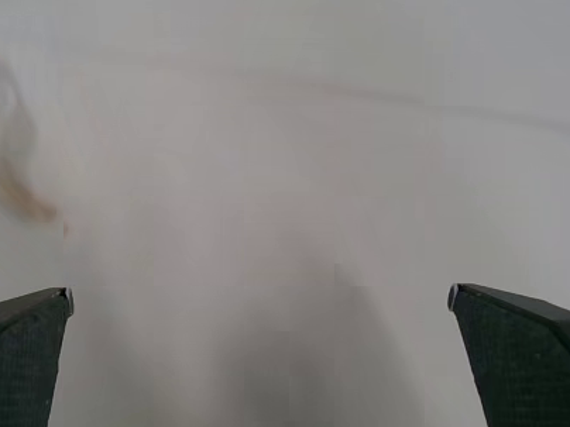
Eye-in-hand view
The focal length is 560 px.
Distance of the spot at pixel column 59, row 229 from the lens? Answer in mm.

156 mm

How far is the spot at pixel column 21, row 351 from me, looking through this camera? Answer in mm.

75 mm

Are the camera and the spot at pixel column 524, row 372 separated by more than 40 mm? True or false?

true

What's the camera depth reading for the spot at pixel column 192, row 351? Answer in mm.

133 mm

